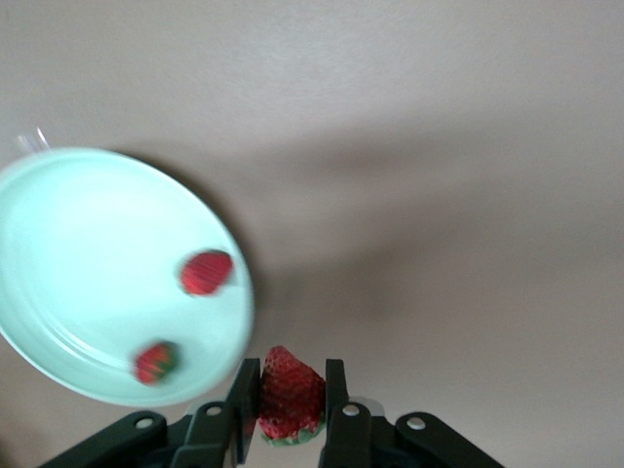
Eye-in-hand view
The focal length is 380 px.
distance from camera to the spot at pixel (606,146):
9.3 inches
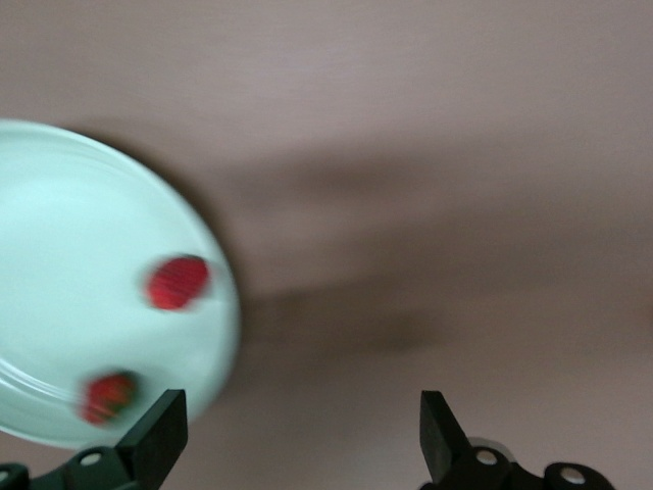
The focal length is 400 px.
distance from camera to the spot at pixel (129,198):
8.5 inches
